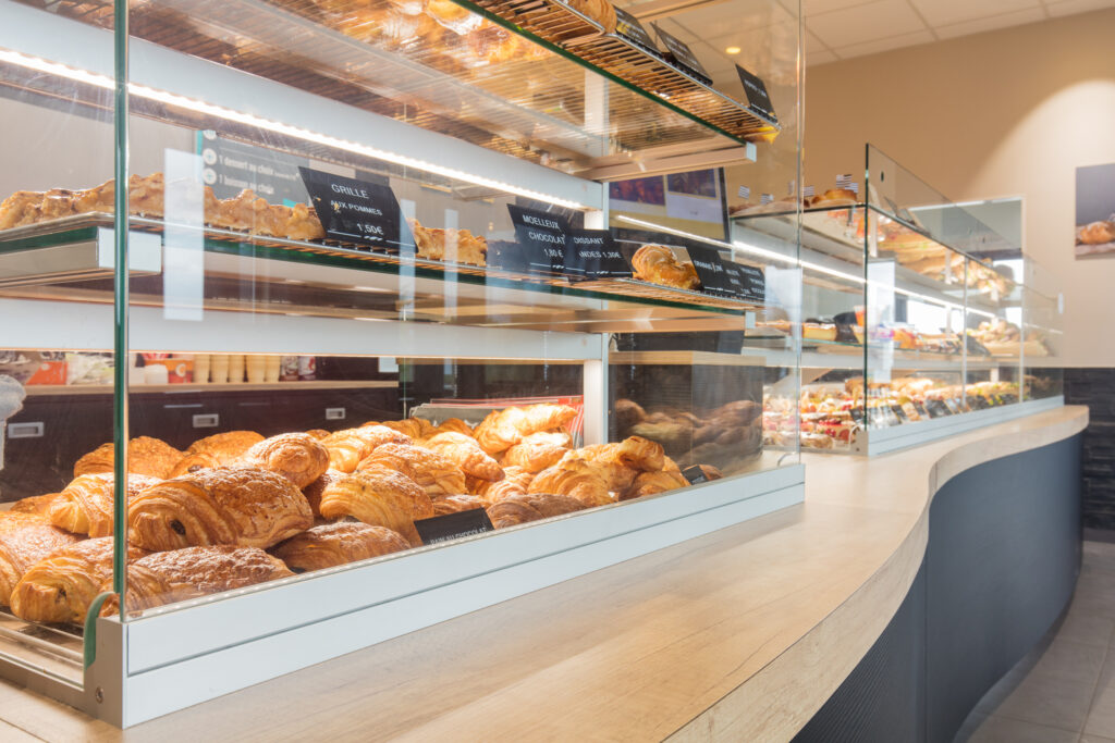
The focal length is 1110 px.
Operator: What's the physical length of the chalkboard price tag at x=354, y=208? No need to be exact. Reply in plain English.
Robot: Somewhere around 111 millimetres.
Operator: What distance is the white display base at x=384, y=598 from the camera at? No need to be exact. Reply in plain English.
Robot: 961 millimetres, roughly.
